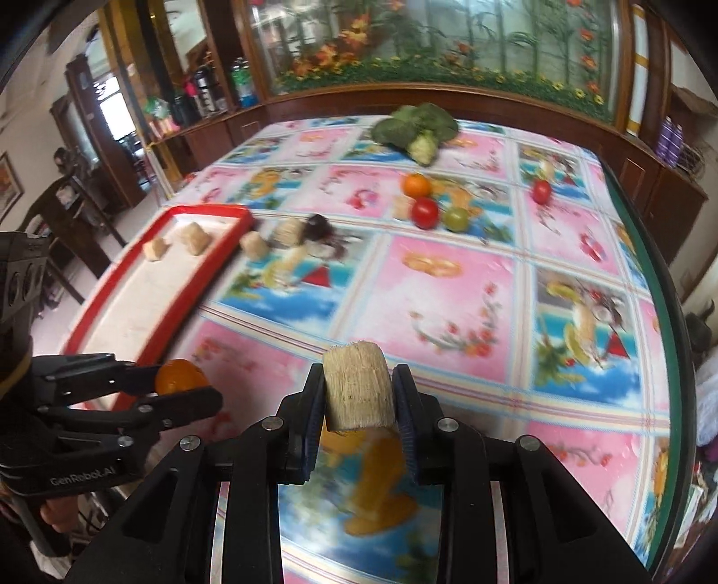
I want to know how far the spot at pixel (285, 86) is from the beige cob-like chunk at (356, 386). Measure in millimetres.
Approximately 1542 mm.
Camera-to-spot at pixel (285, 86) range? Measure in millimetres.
It's about 1081 mm away.
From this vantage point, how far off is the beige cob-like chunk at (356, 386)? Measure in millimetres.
It's about 101 mm away.
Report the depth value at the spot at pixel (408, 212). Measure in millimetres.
Depth: 266 mm.
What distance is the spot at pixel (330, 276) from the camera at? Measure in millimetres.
It's roughly 247 mm from the lens.
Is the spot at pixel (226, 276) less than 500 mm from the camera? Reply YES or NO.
YES
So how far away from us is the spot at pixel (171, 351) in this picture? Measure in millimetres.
It's about 220 mm away.
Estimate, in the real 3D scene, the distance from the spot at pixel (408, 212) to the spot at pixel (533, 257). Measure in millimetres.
Roughly 134 mm in a straight line.
